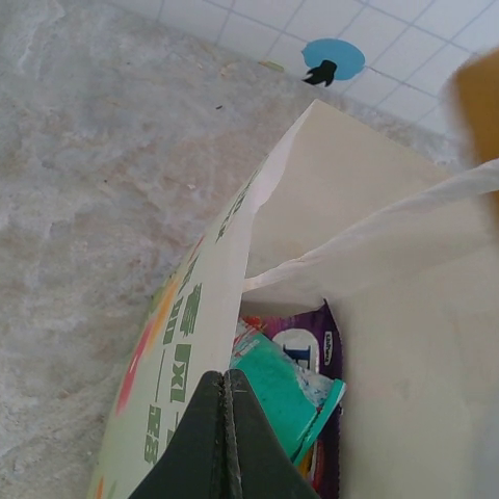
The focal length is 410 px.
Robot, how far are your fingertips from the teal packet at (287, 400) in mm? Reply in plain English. About 168 mm straight-line.
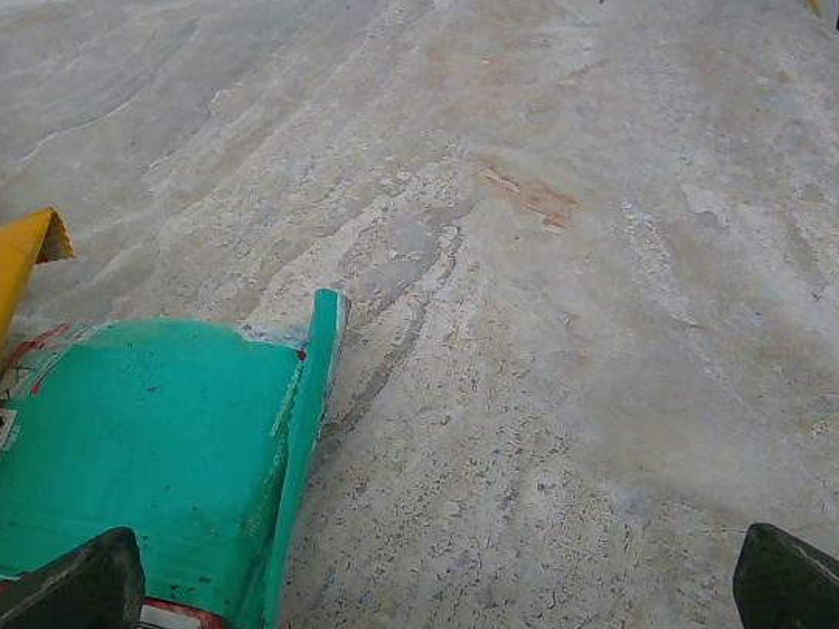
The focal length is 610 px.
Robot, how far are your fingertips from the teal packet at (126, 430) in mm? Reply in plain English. About 72 mm straight-line.
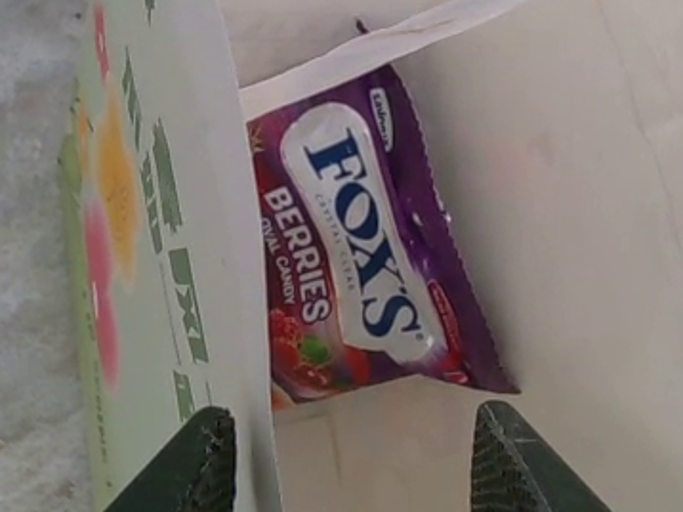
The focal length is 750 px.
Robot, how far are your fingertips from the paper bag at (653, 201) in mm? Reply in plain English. About 114 mm straight-line.
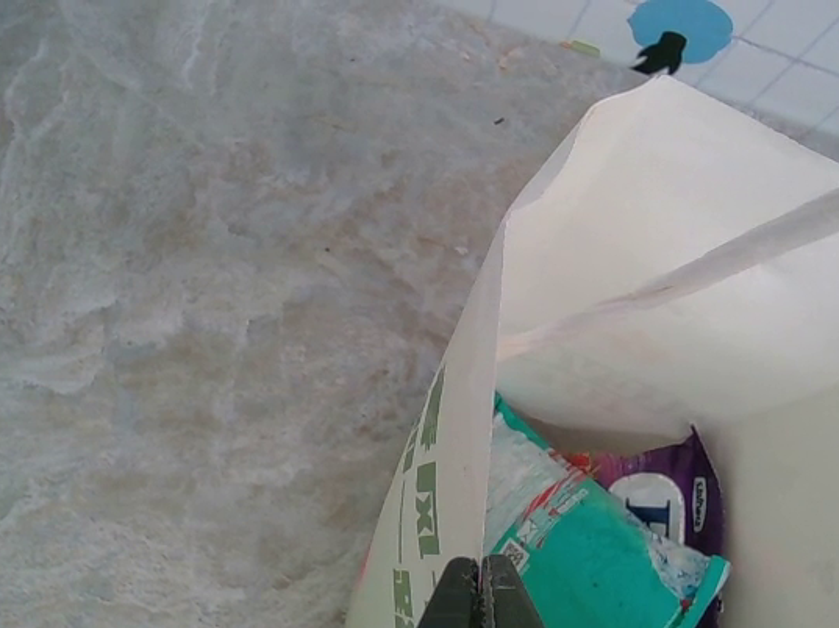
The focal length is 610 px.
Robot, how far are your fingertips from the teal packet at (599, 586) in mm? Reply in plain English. About 158 mm straight-line.
